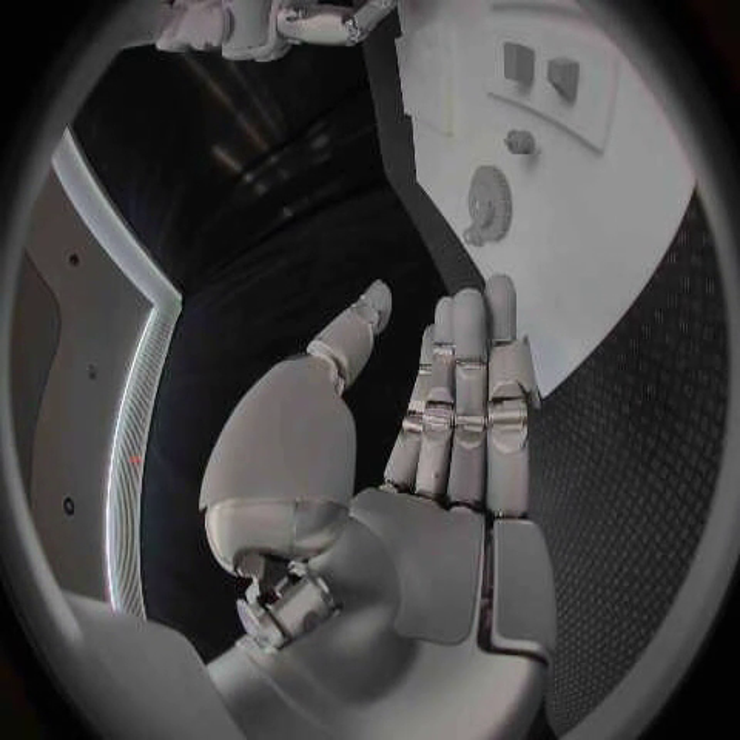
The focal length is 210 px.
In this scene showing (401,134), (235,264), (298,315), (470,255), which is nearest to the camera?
(470,255)

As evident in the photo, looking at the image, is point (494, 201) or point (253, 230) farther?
point (253, 230)

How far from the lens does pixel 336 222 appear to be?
1068 mm

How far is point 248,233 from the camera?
1092mm

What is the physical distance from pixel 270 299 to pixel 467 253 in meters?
0.980

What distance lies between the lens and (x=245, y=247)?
1.155 m

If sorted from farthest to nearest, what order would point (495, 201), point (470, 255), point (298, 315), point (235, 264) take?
point (235, 264) > point (298, 315) > point (470, 255) > point (495, 201)

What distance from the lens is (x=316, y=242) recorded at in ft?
3.414

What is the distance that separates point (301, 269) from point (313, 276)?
10.3cm

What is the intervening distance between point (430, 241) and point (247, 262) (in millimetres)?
1235

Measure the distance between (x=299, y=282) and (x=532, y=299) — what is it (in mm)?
995

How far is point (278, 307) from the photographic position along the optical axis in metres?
0.940

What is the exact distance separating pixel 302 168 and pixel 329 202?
0.234 m

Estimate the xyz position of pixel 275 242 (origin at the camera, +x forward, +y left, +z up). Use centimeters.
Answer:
(113.4, 60.9, 62.5)

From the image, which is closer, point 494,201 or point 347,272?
point 494,201

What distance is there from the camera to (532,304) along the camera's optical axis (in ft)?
0.516

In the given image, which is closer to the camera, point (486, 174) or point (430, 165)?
point (486, 174)

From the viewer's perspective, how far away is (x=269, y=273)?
1.045m

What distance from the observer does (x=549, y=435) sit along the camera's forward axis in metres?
0.165

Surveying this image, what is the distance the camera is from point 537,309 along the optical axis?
0.152 meters

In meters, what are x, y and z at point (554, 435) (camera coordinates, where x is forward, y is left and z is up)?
(0.157, -0.176, -0.052)

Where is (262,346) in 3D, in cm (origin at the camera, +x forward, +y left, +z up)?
(88.1, 50.4, 8.4)

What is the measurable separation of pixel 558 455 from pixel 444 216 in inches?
11.59
